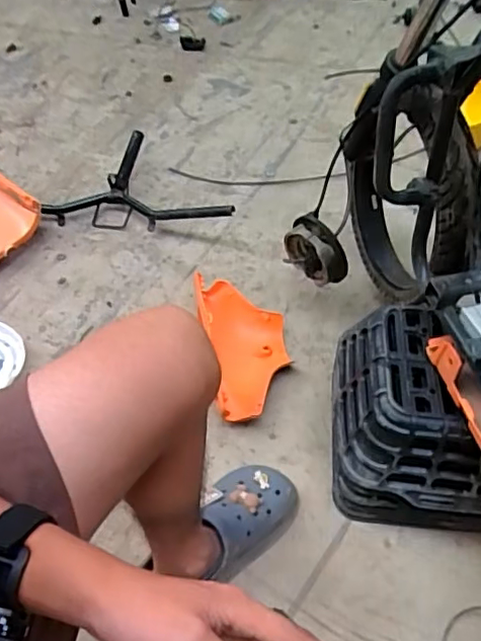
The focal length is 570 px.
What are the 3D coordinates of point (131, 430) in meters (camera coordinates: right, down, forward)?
(-0.080, 0.081, 0.416)

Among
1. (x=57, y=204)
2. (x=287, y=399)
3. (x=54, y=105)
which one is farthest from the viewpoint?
(x=54, y=105)

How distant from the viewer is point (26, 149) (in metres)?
1.346

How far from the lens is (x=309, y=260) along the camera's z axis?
941mm

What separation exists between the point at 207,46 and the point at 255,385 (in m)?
1.020

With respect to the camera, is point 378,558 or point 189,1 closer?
point 378,558

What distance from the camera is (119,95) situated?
1440mm

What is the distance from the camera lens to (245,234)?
118.1 cm

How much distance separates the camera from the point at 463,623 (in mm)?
704

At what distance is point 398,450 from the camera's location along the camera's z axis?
676 mm

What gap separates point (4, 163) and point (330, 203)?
2.472 ft

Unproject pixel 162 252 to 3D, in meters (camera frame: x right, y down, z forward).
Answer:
(-0.155, -0.134, 1.140)

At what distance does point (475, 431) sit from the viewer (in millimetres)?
634

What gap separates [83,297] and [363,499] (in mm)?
623

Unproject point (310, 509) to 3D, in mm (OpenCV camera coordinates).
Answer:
(101, 273, 814)

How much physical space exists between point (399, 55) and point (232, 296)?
1.528 feet

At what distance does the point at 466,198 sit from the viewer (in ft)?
2.471

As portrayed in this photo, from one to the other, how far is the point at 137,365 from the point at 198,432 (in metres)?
0.110

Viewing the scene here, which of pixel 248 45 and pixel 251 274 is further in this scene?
pixel 248 45

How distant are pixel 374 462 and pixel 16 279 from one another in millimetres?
761

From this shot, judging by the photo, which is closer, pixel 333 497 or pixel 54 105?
pixel 333 497

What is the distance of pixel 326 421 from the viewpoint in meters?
0.912

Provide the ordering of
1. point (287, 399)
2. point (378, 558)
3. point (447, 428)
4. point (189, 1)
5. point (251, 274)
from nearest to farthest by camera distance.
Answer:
point (447, 428)
point (378, 558)
point (287, 399)
point (251, 274)
point (189, 1)
